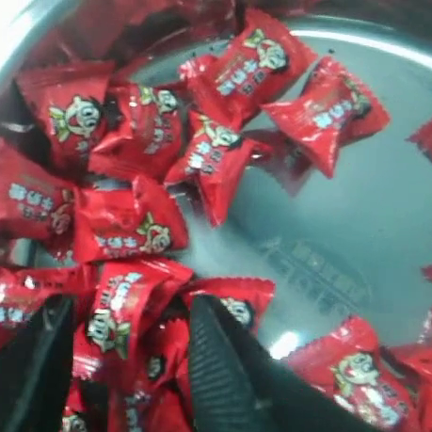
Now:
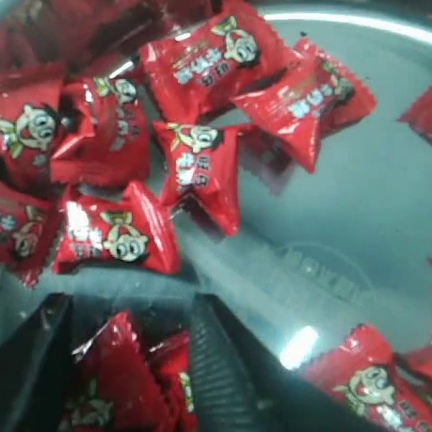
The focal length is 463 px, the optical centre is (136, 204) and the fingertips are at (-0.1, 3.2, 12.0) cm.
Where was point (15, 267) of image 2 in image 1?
[50, 243]
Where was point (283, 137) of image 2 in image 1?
[306, 144]
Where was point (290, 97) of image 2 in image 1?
[314, 109]
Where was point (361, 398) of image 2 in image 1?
[349, 379]
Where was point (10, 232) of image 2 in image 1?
[49, 212]
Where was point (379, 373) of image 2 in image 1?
[365, 358]
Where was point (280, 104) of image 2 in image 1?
[306, 114]
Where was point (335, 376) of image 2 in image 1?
[326, 360]
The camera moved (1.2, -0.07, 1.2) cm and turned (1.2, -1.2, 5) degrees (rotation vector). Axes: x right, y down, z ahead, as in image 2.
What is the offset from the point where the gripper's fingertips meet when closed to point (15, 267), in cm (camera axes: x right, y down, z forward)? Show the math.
Match in image 1: (50, 243)
Lens distortion: small
Corrected for the turn = (50, 243) rotated by (-1.2, 1.2, -5) degrees = (64, 260)
Parallax in x = 64 - 15 = 49 px
Pixels from centre = 64 - 136 = -72 px
Depth = (focal length · move right - pixels from centre · move ahead) / parallax = (463 · 1.2 - (-72) · 1.2) / 49 = (555.6 - (-86.4)) / 49 = 642 / 49 = 13.1 cm
Right of the camera = (x - centre x) · depth / focal length = (15 - 136) · 13.1 / 463 = -3.4 cm
Down from the camera = (y - centre y) · depth / focal length = (267 - 204) · 13.1 / 463 = 1.8 cm
Offset = (right, down, depth) - fingertips = (-3.4, 1.8, 13.1) - (-0.1, 3.2, 12.0) = (-3.3, -1.4, 1.1) cm
Between the fingers? no
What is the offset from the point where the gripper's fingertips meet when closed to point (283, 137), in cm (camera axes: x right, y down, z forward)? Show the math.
Match in image 1: (306, 144)
Lens distortion: small
Corrected for the turn = (306, 144) rotated by (-1.2, 1.2, -5) degrees = (311, 138)
Parallax in x = 311 - 283 = 28 px
Pixels from centre = 311 - 136 = 175 px
Depth = (focal length · move right - pixels from centre · move ahead) / parallax = (463 · 1.2 - 175 · 1.2) / 28 = (555.6 - 210) / 28 = 345.6 / 28 = 12.3 cm
Right of the camera = (x - centre x) · depth / focal length = (283 - 136) · 12.3 / 463 = 3.9 cm
Down from the camera = (y - centre y) · depth / focal length = (137 - 204) · 12.3 / 463 = -1.8 cm
Offset = (right, down, depth) - fingertips = (3.9, -1.8, 12.3) - (-0.1, 3.2, 12.0) = (4.0, -5.0, 0.3) cm
Between the fingers? no
